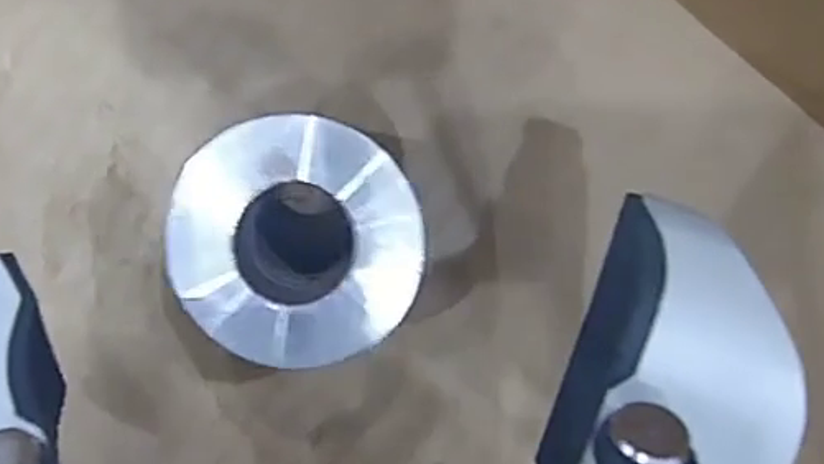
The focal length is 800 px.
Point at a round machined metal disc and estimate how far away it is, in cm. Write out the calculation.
Position in the image: (293, 224)
Opposite edges: (165, 241), (425, 241)
Apparent size = 425 − 165 = 260 px
Physical size ≈ 3.9 cm
Depth = focal length × physical size / apparent size = 800 × 3.9 / 260 = 12.0 cm
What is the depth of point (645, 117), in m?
0.16
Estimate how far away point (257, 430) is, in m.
0.17
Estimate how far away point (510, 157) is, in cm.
16.4
